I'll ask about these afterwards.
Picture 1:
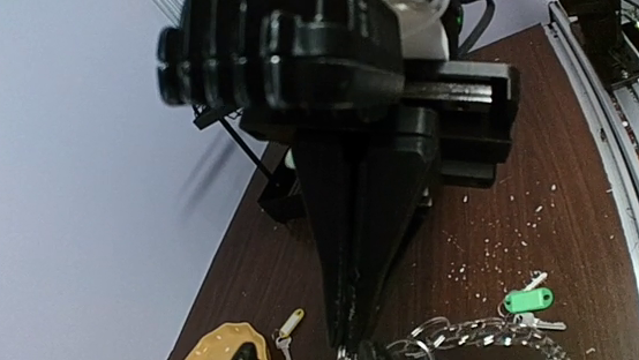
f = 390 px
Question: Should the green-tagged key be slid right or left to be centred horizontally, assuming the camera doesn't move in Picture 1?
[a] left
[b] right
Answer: [a]

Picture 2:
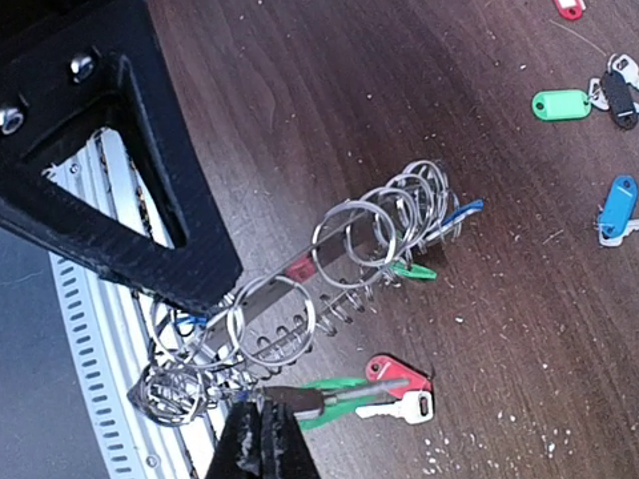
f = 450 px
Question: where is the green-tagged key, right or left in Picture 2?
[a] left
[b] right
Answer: [b]

